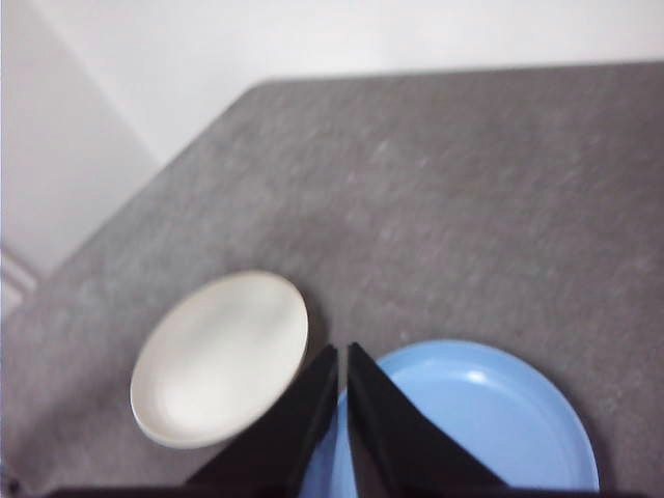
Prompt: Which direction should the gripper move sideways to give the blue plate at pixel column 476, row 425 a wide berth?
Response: Left

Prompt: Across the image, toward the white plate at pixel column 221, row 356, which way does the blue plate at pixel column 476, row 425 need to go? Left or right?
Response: Left

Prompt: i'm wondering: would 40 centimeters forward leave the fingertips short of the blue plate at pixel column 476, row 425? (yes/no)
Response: No

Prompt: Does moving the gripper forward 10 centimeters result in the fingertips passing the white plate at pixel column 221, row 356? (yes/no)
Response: No

